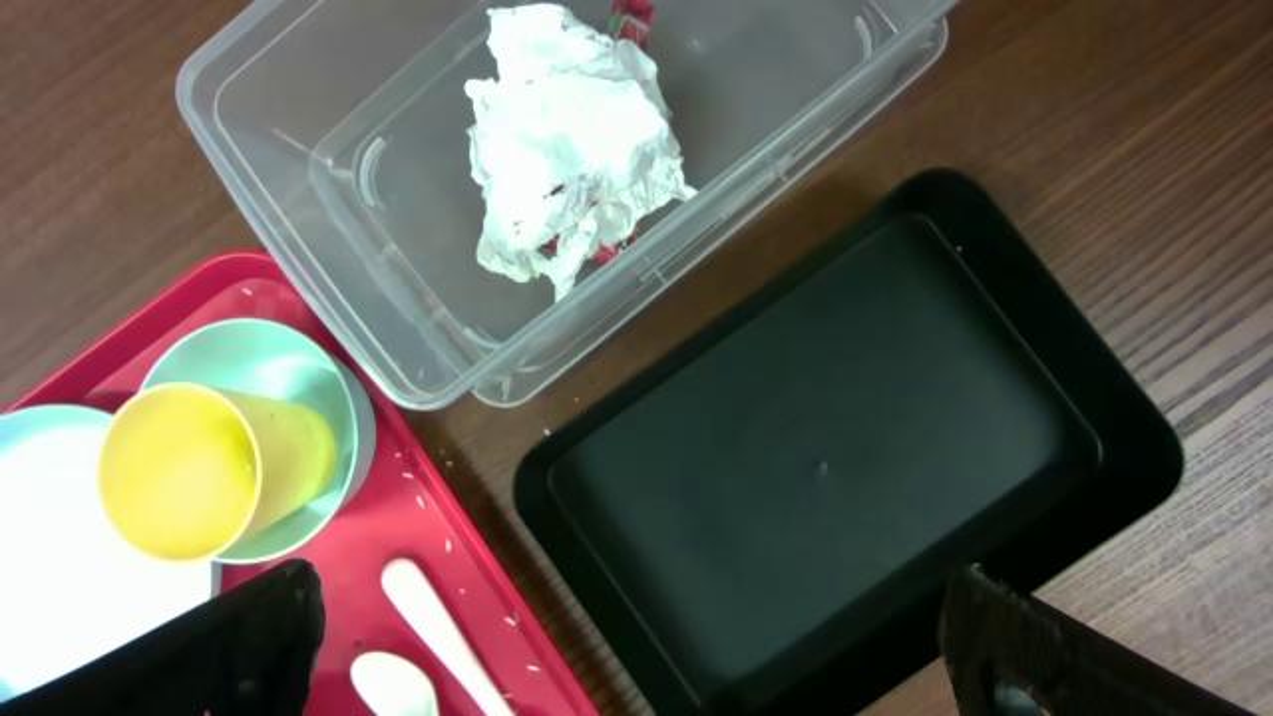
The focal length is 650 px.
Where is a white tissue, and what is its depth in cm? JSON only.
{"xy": [571, 150], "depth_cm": 31.3}
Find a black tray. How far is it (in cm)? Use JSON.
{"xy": [900, 428], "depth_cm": 33.8}
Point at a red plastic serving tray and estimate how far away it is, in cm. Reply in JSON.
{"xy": [404, 520], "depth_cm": 35.3}
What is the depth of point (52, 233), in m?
0.38
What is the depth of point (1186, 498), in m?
0.33
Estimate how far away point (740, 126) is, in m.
0.35
